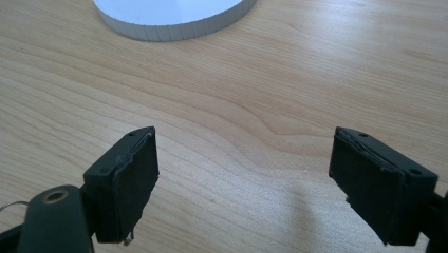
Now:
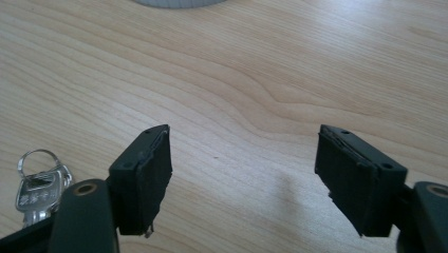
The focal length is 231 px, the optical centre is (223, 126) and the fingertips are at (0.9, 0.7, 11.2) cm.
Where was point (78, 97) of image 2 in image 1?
[64, 138]
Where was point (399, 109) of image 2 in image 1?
[406, 135]
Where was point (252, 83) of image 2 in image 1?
[247, 116]
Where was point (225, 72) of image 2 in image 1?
[219, 104]
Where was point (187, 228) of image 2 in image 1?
out of view
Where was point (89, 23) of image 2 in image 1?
[78, 60]
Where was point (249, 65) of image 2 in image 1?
[244, 96]
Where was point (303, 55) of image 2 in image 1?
[299, 83]
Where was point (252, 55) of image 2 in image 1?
[245, 85]
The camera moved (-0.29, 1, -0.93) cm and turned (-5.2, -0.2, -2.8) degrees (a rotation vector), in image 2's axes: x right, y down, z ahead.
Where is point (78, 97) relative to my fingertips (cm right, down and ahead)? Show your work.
Match in image 1: (64, 138)
Lens distortion: small
Without the rotation = (64, 138) rotated by (5.2, 0.2, 2.8) degrees = (65, 109)
Parallax in x = 65 - 78 = -13 px
Pixels from centre = 65 - 223 = -158 px
Depth = (focal length × move right - pixels from centre × move ahead) / parallax = (231 × (-0.29) - (-158) × (-0.93)) / (-13) = (-66.99 - 146.94) / (-13) = -213.93 / (-13) = 16.5 cm
Right of the camera = (x - centre x) × depth / focal length = (78 - 223) × 16.5 / 231 = -10.4 cm
Down from the camera = (y - centre y) × depth / focal length = (97 - 126) × 16.5 / 231 = -2.1 cm
From the fingertips = (right, down, depth) - fingertips = (-10.4, -2.1, 16.5) - (0.9, 0.7, 11.2) = (-11.3, -2.8, 5.3) cm
Between the fingers? no
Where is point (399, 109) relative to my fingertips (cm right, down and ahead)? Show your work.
Match in image 1: (406, 135)
Lens distortion: small, but there's too little parallax to triangulate reliably
Estimated depth ≈ 15.0 cm
Right of the camera ≈ 11.6 cm
Down from the camera ≈ -1.1 cm
From the fingertips = (right, down, depth) - fingertips = (11.6, -1.1, 15.0) - (0.9, 0.7, 11.2) = (10.7, -1.8, 3.8) cm
Between the fingers? no
